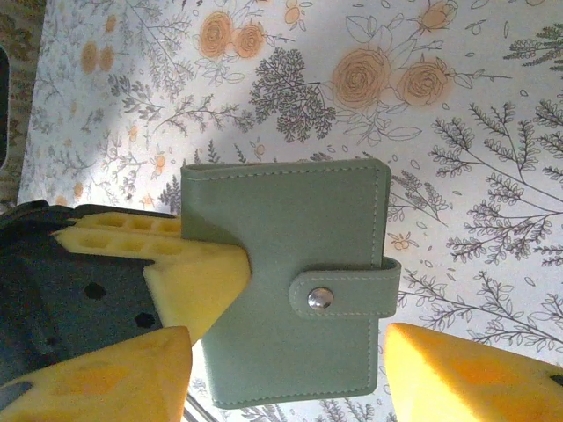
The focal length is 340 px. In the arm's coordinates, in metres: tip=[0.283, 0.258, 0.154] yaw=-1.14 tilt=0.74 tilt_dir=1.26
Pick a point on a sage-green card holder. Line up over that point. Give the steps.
Sage-green card holder: at (290, 265)
Spot straight below the gripper: (356, 305)
Offset right in the picture ≈ -0.019 m
Offset up in the picture ≈ 0.016 m
Picture right, in the arm's axes = (cos(yaw), sin(yaw)) = (cos(-1.14), sin(-1.14)) = (0.418, -0.909)
Picture up, in the arm's axes = (-sin(yaw), cos(yaw)) = (0.909, 0.418)
Move = offset right × picture right + offset up × picture up = -0.019 × (0.418, -0.909) + 0.016 × (0.909, 0.418) = (0.007, 0.024) m
Goal = tip + move = (0.283, 0.258) + (0.007, 0.024) = (0.290, 0.282) m
Length of the move = √(0.007² + 0.024²) = 0.025 m
Lined up before the move (within 0.02 m)? 0.025 ≥ 0.02, so no
